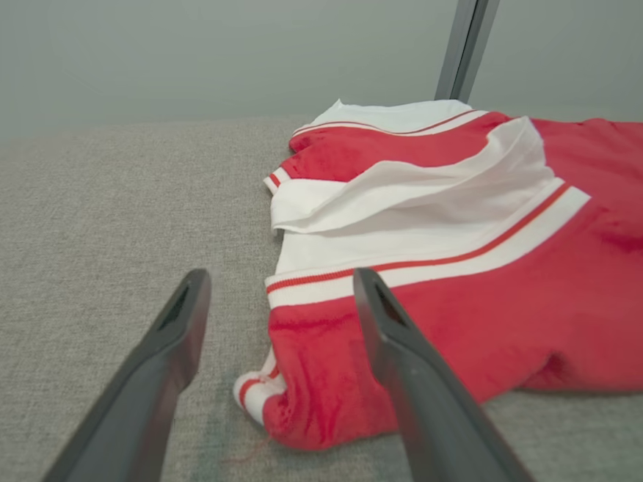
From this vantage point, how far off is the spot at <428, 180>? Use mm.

about 178 millimeters

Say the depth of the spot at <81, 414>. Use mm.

about 116 millimeters

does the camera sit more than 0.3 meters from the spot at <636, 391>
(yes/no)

no

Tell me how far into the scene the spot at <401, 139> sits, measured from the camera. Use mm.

about 255 millimeters

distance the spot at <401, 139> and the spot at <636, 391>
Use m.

about 0.184 meters

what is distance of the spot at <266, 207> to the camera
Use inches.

about 8.1 inches

